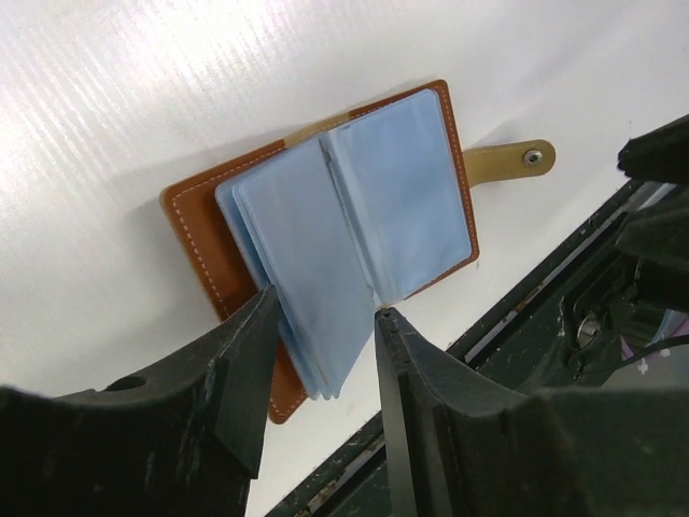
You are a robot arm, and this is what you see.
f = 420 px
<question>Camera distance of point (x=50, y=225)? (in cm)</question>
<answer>14.8 centimetres</answer>
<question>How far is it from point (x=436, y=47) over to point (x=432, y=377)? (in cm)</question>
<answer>19.0 centimetres</answer>
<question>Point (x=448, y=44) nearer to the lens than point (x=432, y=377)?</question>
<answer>no</answer>
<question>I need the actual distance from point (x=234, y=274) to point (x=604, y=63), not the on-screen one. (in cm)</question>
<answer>29.3 centimetres</answer>
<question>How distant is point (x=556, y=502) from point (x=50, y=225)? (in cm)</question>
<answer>17.2 centimetres</answer>
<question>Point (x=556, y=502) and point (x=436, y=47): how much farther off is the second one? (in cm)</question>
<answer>18.4 centimetres</answer>
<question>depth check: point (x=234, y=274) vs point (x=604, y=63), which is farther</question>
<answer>point (x=604, y=63)</answer>
